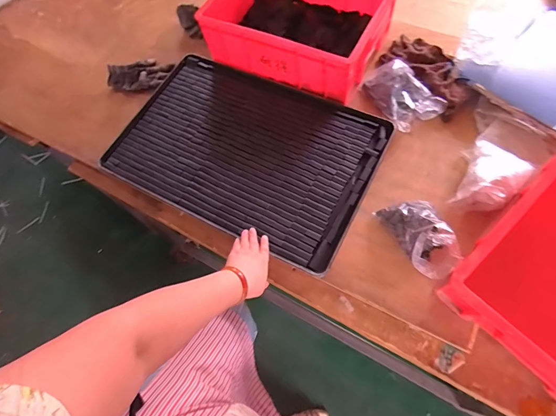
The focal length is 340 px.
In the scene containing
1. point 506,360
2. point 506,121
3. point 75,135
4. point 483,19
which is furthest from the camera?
point 75,135

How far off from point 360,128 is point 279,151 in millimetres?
192

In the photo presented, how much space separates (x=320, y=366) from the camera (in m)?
1.260

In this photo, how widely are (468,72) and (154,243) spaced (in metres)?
1.300

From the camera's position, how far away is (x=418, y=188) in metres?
0.706

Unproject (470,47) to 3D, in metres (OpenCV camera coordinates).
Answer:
(0.442, -0.369, 0.761)

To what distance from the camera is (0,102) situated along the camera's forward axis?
994 mm

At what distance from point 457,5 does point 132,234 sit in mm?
1433

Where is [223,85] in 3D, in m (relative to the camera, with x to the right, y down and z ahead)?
(-0.136, -0.309, 0.851)

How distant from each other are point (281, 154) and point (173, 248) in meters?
0.886

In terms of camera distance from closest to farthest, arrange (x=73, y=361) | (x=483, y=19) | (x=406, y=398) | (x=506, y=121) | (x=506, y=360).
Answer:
(x=73, y=361), (x=506, y=360), (x=506, y=121), (x=483, y=19), (x=406, y=398)

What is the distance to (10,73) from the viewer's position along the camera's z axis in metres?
0.966

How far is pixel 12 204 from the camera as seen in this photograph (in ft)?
5.673

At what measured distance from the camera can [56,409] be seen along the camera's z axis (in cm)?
23.3

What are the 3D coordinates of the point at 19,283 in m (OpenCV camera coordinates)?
(-1.187, 0.346, 1.570)

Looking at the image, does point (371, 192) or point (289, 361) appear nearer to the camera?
point (371, 192)

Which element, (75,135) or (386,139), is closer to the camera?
(386,139)

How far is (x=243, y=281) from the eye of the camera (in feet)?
1.747

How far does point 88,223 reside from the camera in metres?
1.594

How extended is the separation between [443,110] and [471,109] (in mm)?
74

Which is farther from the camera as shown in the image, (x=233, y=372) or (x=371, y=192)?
(x=371, y=192)

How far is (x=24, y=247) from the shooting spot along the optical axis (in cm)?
163.0

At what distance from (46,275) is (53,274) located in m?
0.027
